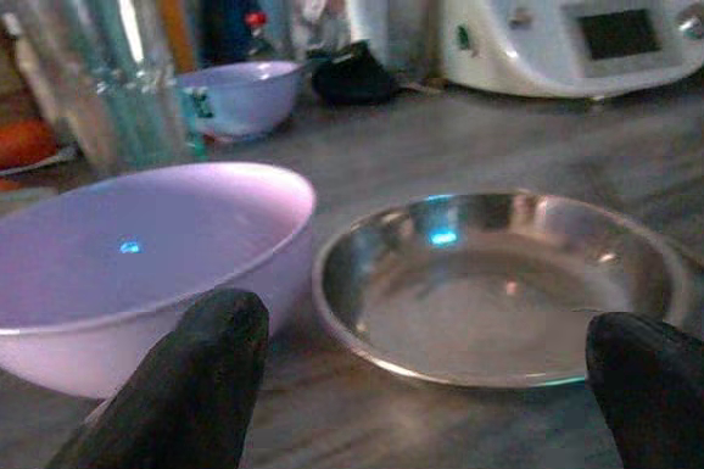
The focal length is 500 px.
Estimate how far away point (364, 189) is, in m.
0.376
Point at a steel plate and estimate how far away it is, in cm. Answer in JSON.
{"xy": [499, 284], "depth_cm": 24.7}
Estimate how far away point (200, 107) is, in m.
0.466
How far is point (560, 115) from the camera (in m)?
0.498
